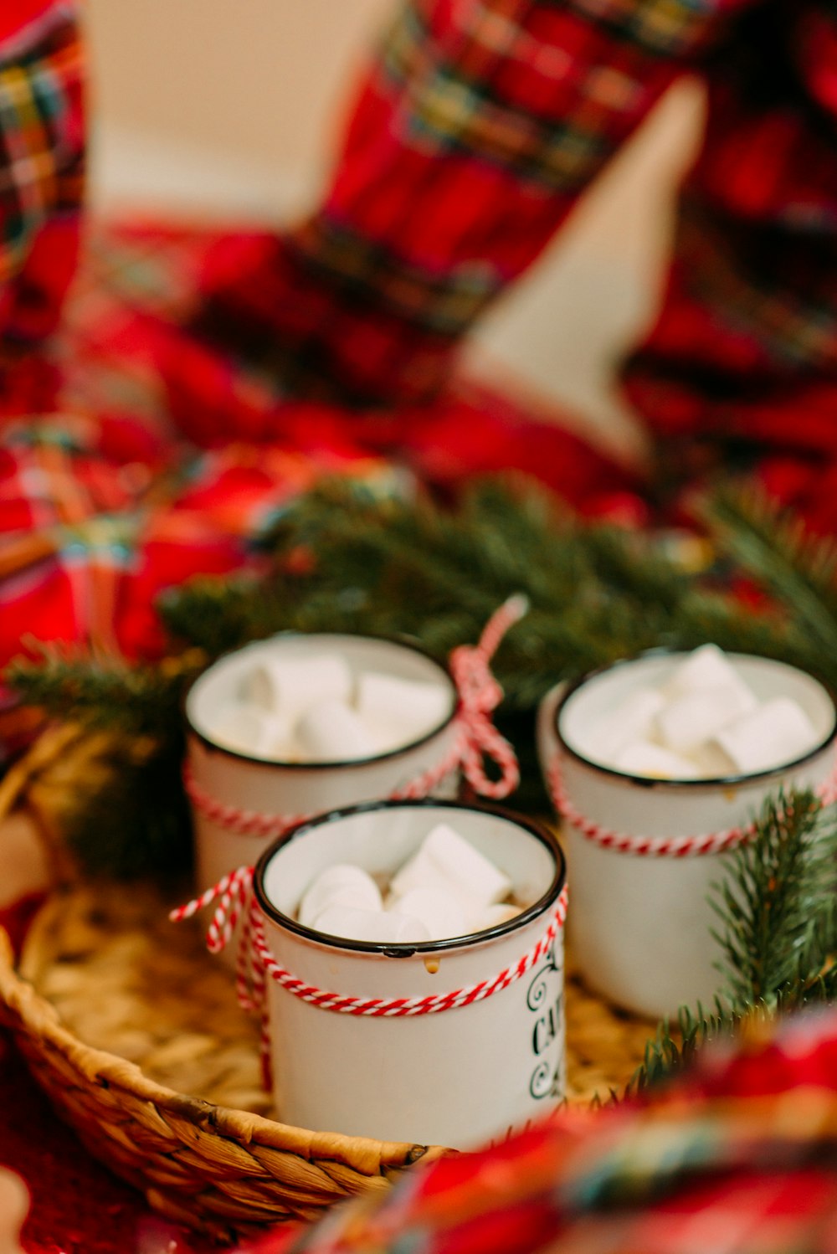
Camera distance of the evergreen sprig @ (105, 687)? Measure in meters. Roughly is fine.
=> 0.67 meters
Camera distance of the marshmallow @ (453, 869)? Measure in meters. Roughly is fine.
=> 0.55 meters
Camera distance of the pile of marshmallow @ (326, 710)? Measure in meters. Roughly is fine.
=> 0.62 meters
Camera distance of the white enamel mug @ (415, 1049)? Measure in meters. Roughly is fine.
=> 0.52 meters
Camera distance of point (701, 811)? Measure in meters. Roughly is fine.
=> 0.57 meters
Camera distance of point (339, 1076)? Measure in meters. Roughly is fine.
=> 0.53 meters
